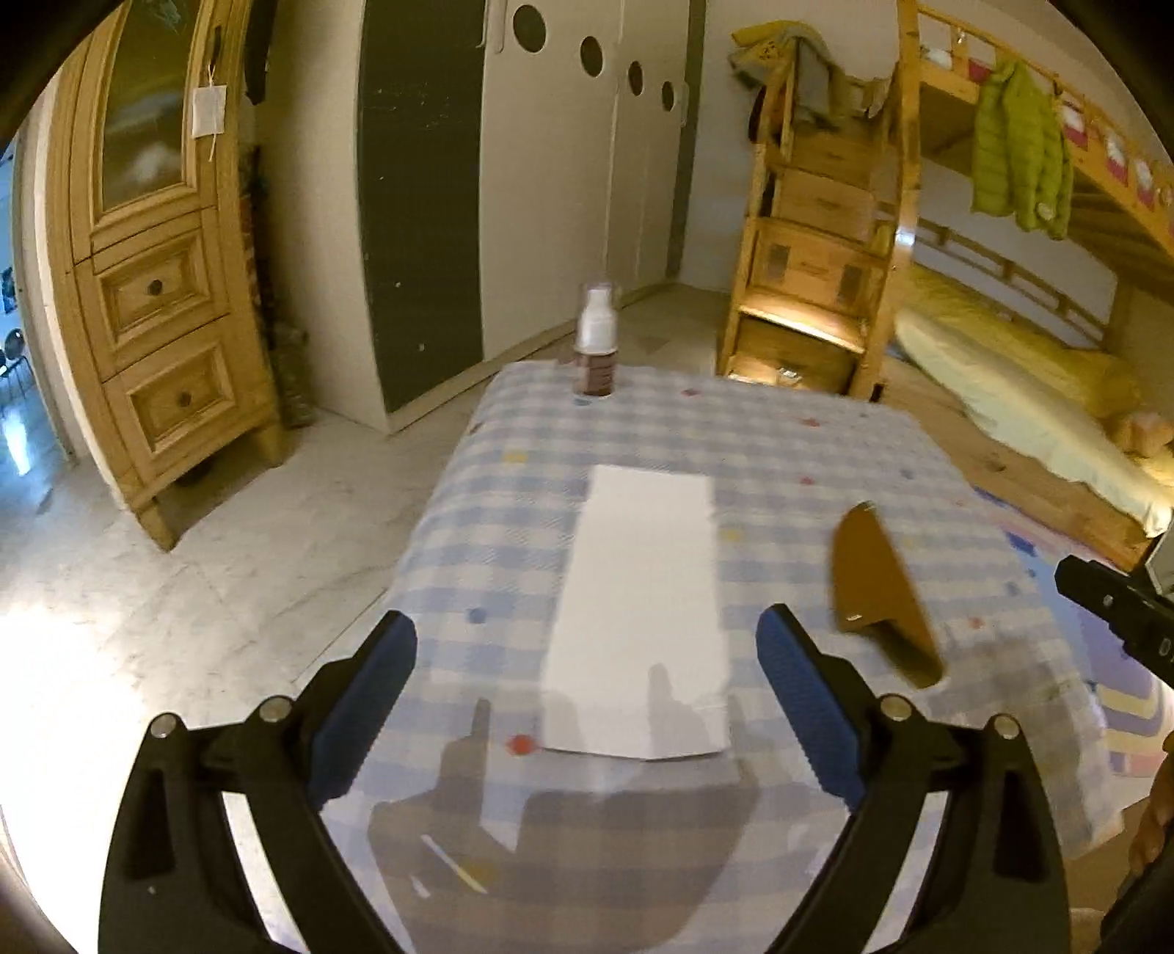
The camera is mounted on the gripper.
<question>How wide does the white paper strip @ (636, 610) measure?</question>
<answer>79 mm.</answer>
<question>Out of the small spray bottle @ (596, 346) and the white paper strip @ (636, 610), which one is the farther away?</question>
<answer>The small spray bottle.</answer>
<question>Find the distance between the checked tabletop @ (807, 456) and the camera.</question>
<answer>321 mm.</answer>
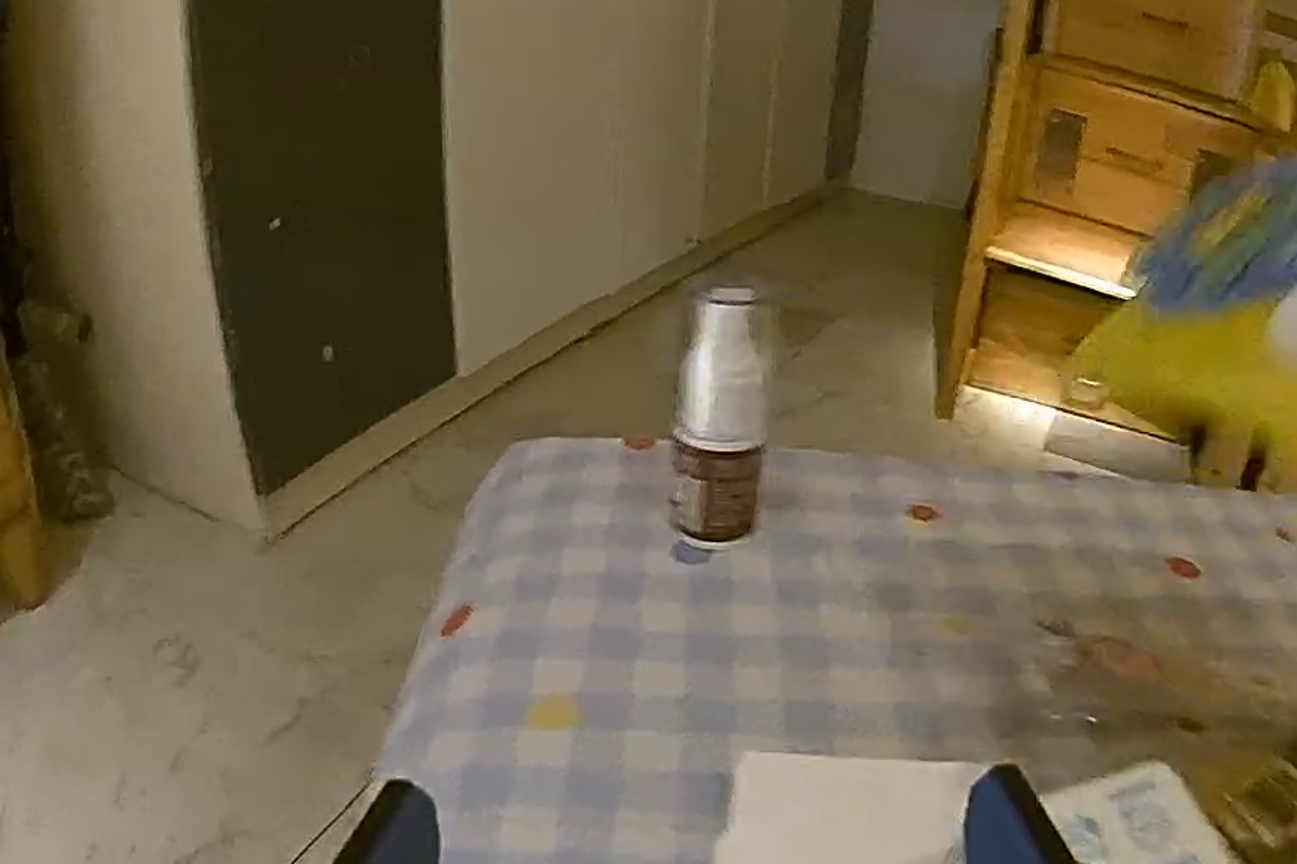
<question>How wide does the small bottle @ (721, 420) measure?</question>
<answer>32 mm.</answer>
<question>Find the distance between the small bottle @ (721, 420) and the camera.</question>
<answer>311 mm.</answer>
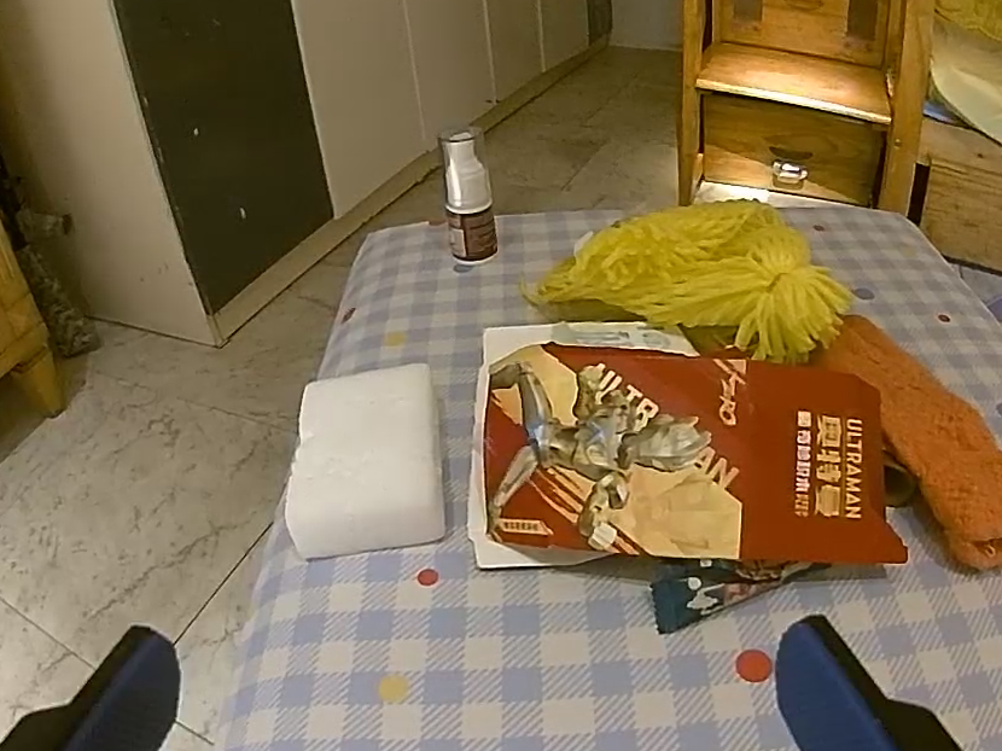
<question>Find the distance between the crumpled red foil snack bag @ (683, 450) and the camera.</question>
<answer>285 mm.</answer>
